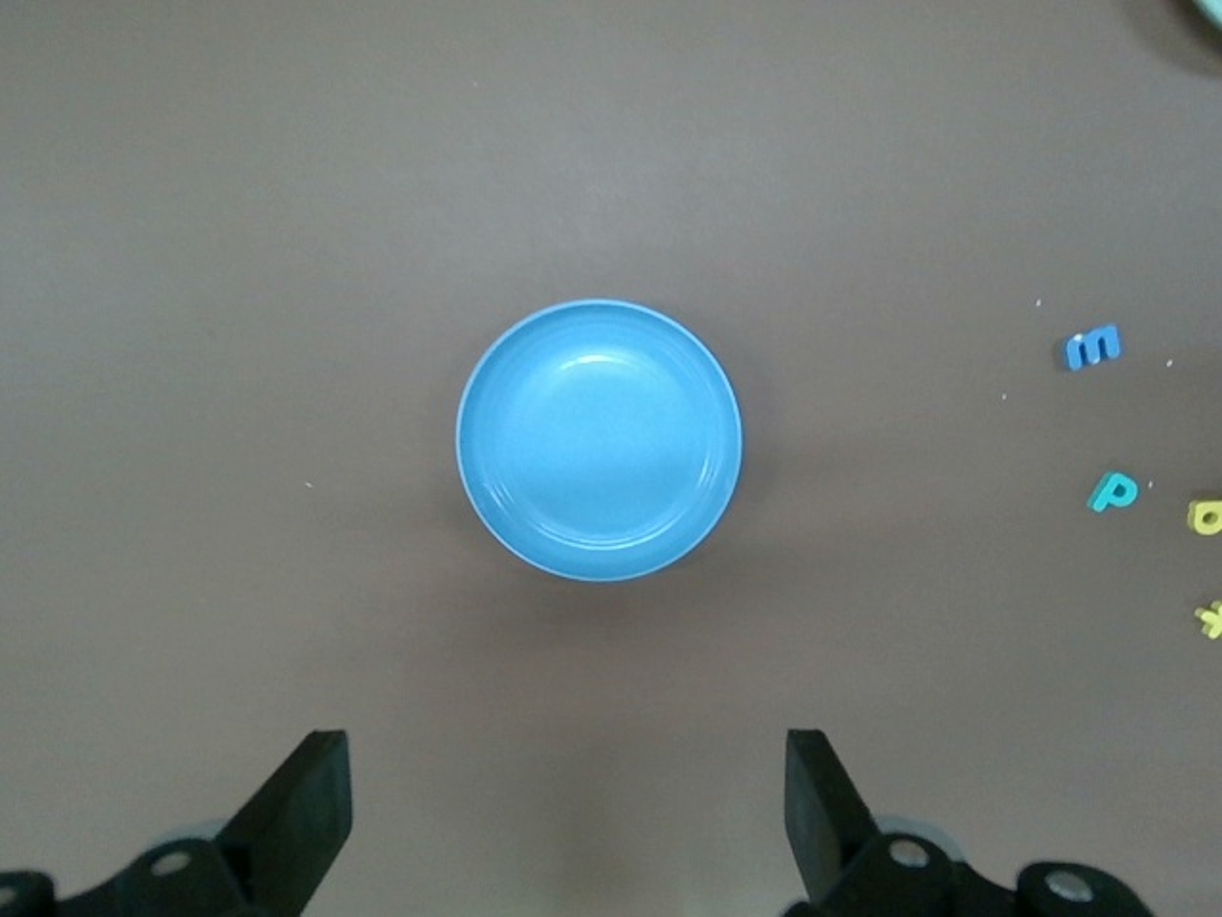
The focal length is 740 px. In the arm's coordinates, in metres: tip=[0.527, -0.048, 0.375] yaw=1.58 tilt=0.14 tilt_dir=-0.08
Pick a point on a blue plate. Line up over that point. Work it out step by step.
Blue plate: at (600, 428)
Spot straight below the gripper: (608, 437)
Offset right in the picture ≈ -0.006 m
Offset up in the picture ≈ 0.006 m
Picture right, in the arm's axes = (cos(yaw), sin(yaw)) = (cos(1.58), sin(1.58)) = (-0.009, 1.000)
Picture up, in the arm's axes = (-sin(yaw), cos(yaw)) = (-1.000, -0.009)
Move = offset right * picture right + offset up * picture up = -0.006 * (-0.009, 1.000) + 0.006 * (-1.000, -0.009) = (-0.006, -0.006) m
Target = tip + move = (0.527, -0.048) + (-0.006, -0.006) = (0.521, -0.054) m
Distance to move = sqrt((-0.006)^2 + (-0.006)^2) = 0.008 m
Already lined up (within 0.02 m)? 0.008 < 0.02, so yes
